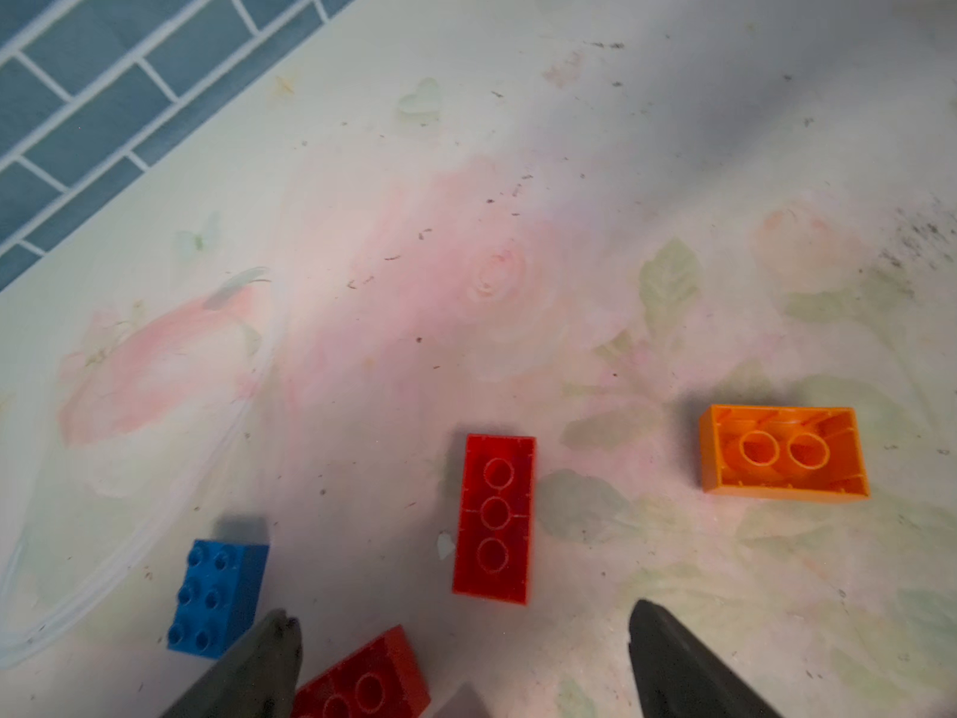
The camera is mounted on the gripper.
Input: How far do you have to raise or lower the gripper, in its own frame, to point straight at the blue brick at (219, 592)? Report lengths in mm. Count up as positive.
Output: -79
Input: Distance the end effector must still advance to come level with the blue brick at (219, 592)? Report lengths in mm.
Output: 66
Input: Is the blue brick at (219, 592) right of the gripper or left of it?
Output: left
